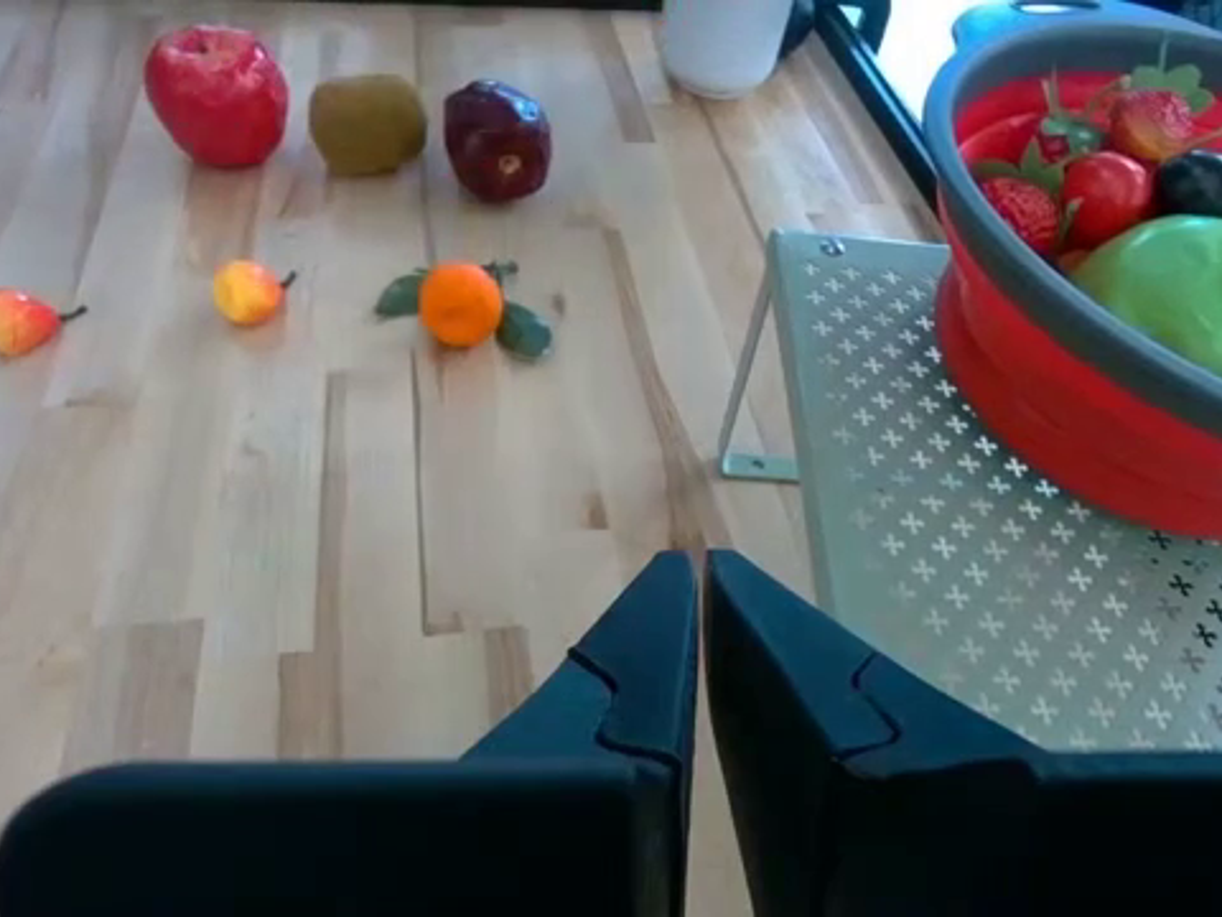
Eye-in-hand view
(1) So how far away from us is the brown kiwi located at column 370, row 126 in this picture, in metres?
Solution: 0.490m
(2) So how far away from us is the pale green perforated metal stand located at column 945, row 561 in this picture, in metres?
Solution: 0.235m
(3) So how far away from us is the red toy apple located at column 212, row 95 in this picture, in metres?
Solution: 0.476m
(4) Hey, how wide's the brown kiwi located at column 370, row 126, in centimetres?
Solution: 6.8cm
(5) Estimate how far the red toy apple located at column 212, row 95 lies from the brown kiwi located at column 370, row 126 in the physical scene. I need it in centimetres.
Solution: 8.9cm
